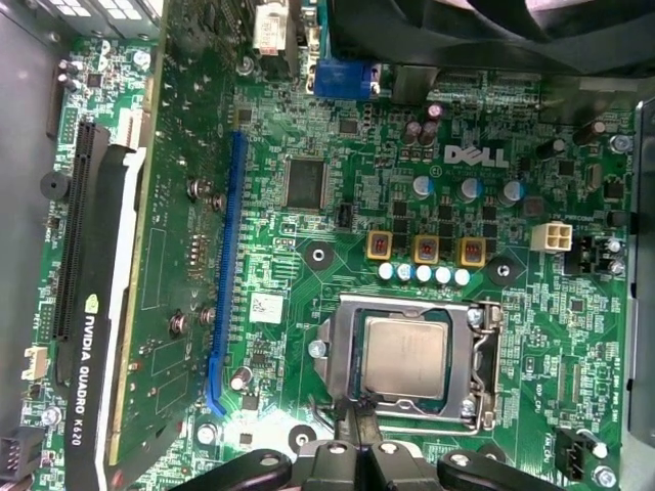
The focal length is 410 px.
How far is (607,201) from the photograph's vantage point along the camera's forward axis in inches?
6.44

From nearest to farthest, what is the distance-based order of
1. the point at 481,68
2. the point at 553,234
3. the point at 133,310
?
1. the point at 133,310
2. the point at 481,68
3. the point at 553,234

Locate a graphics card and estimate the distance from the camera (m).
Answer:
(103, 308), 0.098 m

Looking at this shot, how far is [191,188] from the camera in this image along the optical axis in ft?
0.396

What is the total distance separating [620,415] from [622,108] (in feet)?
0.407

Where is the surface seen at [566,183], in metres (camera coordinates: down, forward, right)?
(-0.028, 0.165, 0.099)

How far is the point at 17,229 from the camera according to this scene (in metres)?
0.168

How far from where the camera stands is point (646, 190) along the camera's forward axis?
0.168 metres

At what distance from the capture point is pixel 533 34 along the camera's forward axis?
4.34 inches

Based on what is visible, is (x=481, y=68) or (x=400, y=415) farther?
(x=400, y=415)

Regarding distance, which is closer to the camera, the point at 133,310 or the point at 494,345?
the point at 133,310

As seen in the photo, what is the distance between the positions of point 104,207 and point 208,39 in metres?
0.065

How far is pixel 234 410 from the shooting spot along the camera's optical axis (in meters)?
0.165

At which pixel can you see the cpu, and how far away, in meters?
[406,356], 0.158 meters

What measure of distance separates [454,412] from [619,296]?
0.081m

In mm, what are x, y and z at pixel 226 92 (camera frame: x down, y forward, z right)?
(-58, 148, -36)

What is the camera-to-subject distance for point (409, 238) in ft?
0.545

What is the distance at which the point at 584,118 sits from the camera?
160mm

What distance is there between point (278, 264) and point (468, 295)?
0.256 feet
